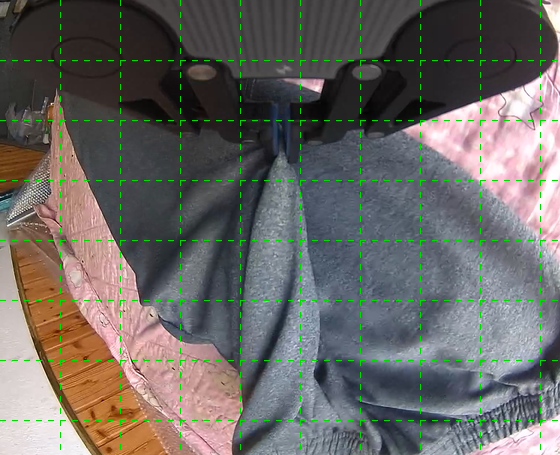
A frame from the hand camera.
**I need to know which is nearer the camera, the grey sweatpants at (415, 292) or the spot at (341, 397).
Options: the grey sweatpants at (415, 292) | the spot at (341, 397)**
the grey sweatpants at (415, 292)

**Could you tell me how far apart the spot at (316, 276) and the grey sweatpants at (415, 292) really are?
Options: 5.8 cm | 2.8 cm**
5.8 cm

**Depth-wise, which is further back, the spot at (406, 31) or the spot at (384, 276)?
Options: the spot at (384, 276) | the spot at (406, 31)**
the spot at (384, 276)

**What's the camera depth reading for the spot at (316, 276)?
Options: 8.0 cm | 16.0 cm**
16.0 cm

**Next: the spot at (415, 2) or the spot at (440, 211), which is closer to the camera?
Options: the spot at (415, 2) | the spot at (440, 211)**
the spot at (415, 2)

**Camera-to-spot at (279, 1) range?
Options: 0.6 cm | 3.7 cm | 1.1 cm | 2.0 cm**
3.7 cm

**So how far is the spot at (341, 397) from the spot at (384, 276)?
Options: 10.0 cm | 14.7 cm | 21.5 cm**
10.0 cm

